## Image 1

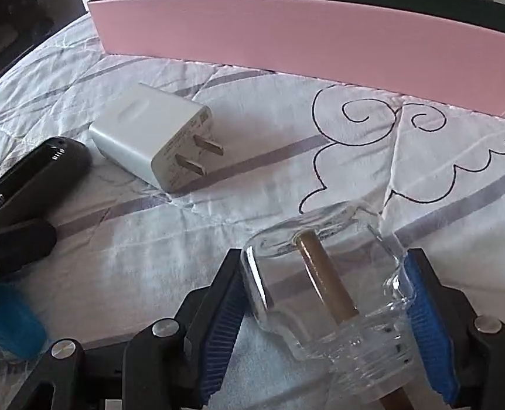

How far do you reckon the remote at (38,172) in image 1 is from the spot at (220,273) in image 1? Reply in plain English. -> Roughly 112 mm.
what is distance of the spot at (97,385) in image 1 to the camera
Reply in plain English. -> Maybe 74 mm.
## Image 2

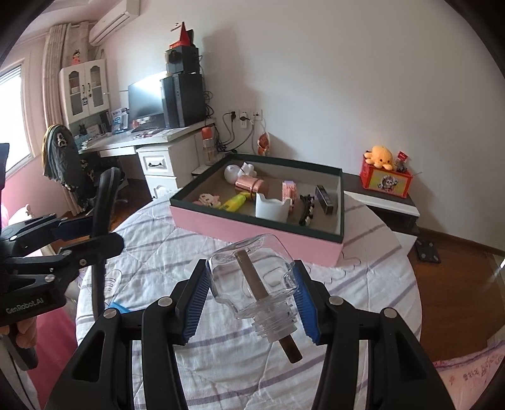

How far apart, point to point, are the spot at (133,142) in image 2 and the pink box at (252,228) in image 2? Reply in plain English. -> 1190 mm or so.
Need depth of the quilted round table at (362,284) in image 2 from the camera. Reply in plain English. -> Somewhere near 220 mm.
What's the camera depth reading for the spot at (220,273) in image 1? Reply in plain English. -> Roughly 106 mm from the viewpoint.
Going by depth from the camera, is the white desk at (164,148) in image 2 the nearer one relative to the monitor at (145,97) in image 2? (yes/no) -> yes
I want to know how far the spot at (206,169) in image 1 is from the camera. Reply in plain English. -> The camera is 155 mm from the spot at (206,169) in image 1.
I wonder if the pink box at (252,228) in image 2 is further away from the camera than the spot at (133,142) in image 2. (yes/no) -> no
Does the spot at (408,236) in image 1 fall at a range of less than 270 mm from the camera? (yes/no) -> yes
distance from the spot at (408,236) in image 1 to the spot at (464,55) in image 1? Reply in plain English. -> My estimate is 89 mm.
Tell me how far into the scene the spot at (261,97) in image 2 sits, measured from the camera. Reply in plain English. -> I'd estimate 1146 mm.
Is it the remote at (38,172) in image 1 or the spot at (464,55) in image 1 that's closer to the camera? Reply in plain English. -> the spot at (464,55) in image 1
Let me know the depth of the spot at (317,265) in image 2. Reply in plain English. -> Roughly 257 mm.
